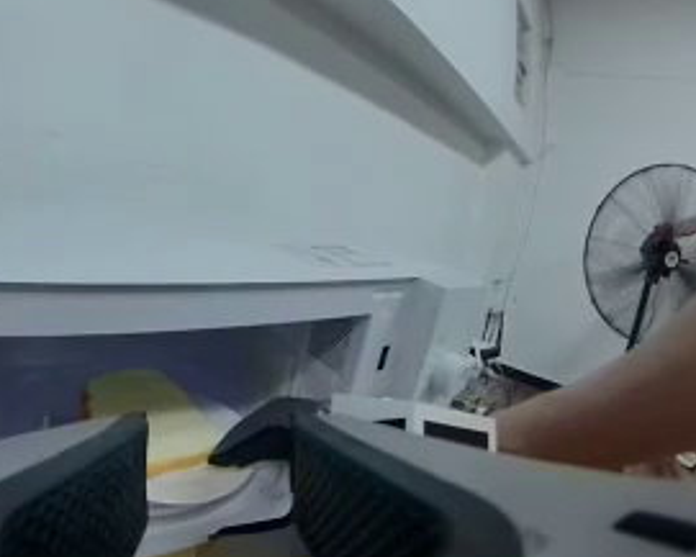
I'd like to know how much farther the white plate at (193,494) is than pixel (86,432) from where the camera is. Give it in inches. 7.7 inches
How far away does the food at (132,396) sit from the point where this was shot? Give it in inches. 13.2 inches
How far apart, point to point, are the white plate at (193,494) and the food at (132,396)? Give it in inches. 4.6 inches
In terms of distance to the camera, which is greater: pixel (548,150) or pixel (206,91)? pixel (548,150)
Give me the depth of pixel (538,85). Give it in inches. 96.5 inches
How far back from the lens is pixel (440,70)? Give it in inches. 46.9 inches
